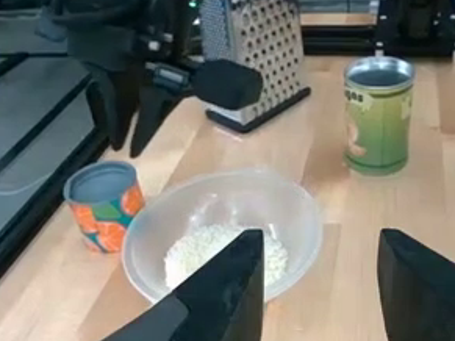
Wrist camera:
Query: If the arm must stay on the far side of the green can at [377, 75] from the metal grater at [252, 28], which side of the green can at [377, 75] should it be on, right or left?
Result: Right
Query: To slide the green can at [377, 75] toward the metal grater at [252, 28], which way should I push it, left or right, from the camera's view?
Result: Left
